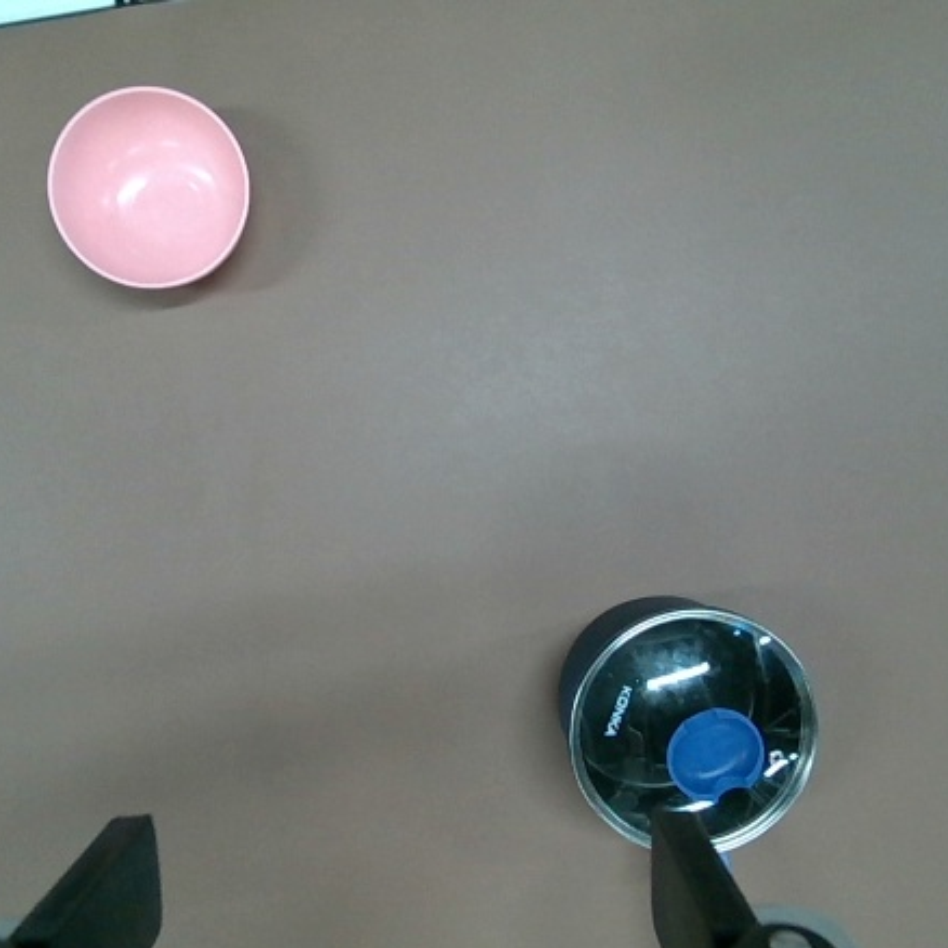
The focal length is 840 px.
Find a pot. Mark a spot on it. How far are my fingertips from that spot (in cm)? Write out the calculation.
Where the fingertips would meet: at (407, 827), depth: about 16.4 cm
Pot: at (695, 723), depth: about 53.5 cm
Forward = object depth - fingertip depth = 53.5 - 16.4 = 37.1 cm
Right of the fingertips: about 16.0 cm
Down from the fingertips: about 6.9 cm
Straight-line distance = sqrt(forward^2 + right^2 + down^2) = sqrt(37.1^2 + 16.0^2 + 6.9^2) = 41.0 cm
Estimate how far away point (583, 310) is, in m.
0.636
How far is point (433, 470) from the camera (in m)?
0.638
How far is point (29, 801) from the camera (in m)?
0.641
